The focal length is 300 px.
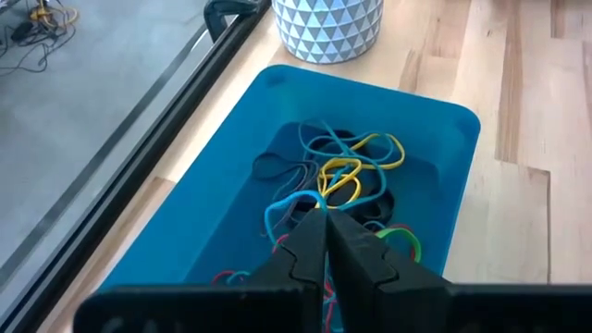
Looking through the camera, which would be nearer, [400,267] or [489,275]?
[400,267]

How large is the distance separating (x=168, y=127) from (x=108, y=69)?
2.000 m

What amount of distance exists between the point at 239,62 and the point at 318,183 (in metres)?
0.220

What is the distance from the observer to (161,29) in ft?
6.762

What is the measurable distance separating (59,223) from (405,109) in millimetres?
1658

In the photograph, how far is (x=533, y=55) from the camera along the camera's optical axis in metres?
0.324

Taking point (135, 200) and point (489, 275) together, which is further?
point (135, 200)

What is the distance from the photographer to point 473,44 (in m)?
0.345

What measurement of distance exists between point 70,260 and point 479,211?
354 millimetres

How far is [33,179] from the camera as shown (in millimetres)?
1521

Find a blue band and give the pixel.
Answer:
(296, 194)

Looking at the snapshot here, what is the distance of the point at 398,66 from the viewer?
0.345 m

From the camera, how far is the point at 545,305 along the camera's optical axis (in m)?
0.035

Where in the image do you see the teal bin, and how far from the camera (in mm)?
(435,186), 259 mm

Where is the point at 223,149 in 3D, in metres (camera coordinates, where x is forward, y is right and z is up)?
(0.253, -0.063, 0.017)

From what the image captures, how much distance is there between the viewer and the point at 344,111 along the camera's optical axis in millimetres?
270

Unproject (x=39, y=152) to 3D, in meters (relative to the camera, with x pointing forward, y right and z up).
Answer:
(1.616, -1.415, 0.094)

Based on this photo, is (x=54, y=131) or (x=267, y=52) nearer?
(x=267, y=52)

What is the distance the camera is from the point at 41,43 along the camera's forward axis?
2171mm
